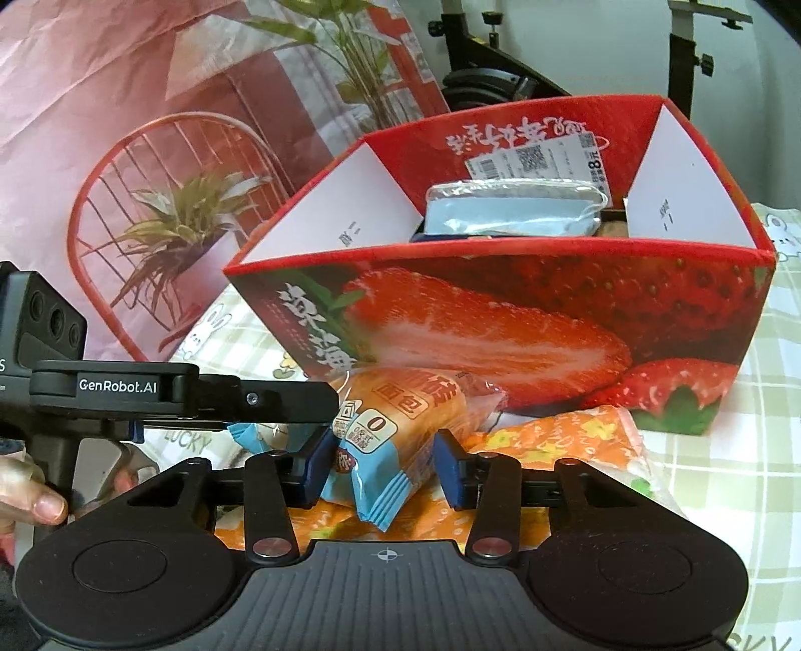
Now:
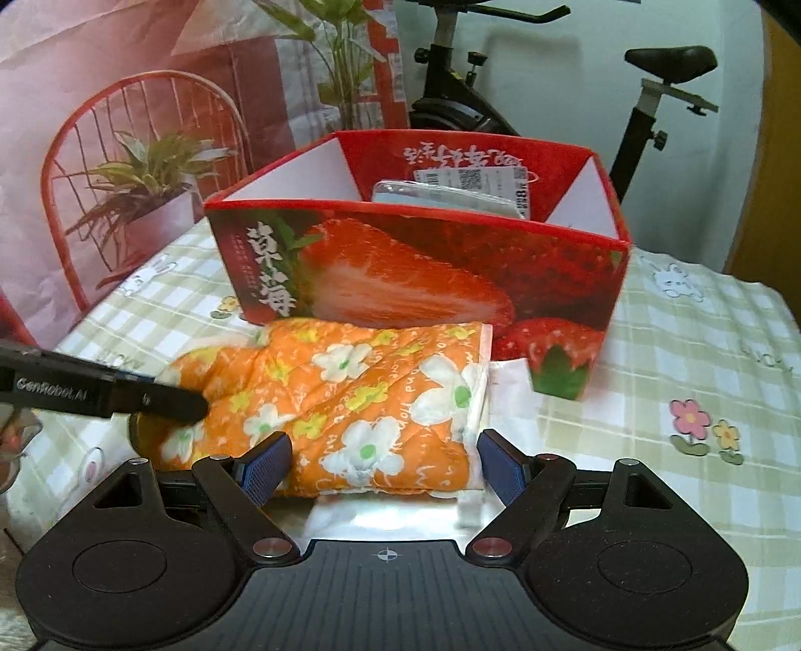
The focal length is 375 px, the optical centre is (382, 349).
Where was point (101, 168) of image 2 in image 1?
[129, 232]
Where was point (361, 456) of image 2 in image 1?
hidden
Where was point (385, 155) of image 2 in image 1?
[426, 151]
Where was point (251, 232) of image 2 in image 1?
[282, 294]
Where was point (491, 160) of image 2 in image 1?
[550, 131]
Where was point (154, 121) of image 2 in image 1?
[171, 171]
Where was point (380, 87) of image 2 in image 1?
[404, 72]
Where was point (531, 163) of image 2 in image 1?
[596, 125]
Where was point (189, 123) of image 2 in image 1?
[210, 162]
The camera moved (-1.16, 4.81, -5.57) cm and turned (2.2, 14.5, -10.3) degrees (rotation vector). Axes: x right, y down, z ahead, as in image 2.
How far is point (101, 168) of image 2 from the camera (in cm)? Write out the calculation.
Match in image 1: (129, 232)
Lens distortion: too large to triangulate
Estimated depth ≈ 42.6 cm
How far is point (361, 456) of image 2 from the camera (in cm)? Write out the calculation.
Match in image 1: hidden, so can't triangulate
Estimated depth ≈ 14.5 cm
